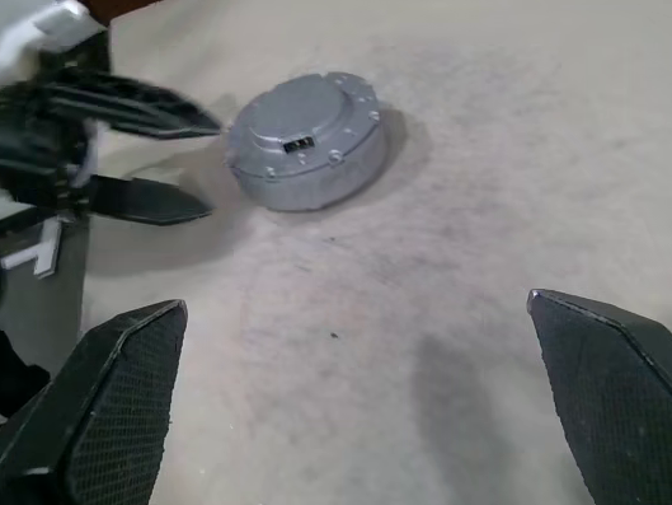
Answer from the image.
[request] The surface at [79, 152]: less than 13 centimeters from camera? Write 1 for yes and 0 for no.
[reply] 0
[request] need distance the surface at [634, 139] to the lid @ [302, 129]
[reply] ~16.0 centimeters
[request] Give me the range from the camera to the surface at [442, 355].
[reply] ~20.3 centimeters
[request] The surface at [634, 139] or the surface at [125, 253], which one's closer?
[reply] the surface at [634, 139]
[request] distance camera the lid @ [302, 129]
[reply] ~26.0 centimeters
